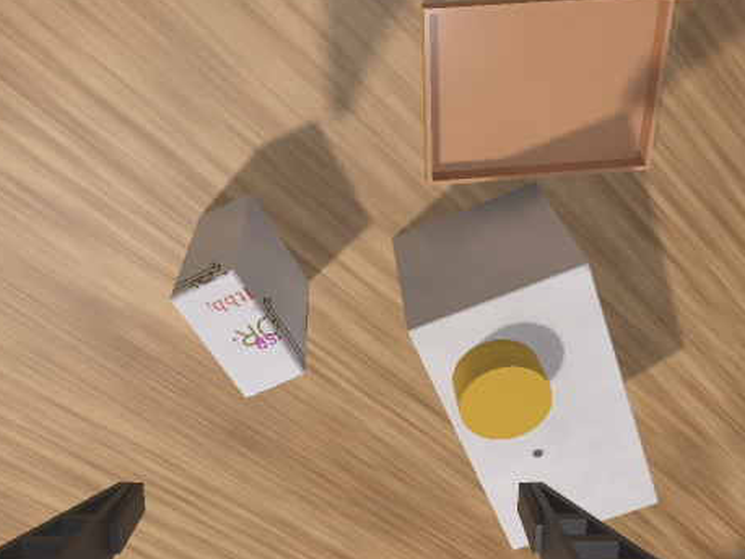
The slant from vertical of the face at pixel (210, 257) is 0 deg.
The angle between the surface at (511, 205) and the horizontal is 90 deg.
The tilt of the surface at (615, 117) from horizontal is 0 deg.
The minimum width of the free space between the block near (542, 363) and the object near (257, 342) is 1.4 inches.
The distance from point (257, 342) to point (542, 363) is 3.6 inches.
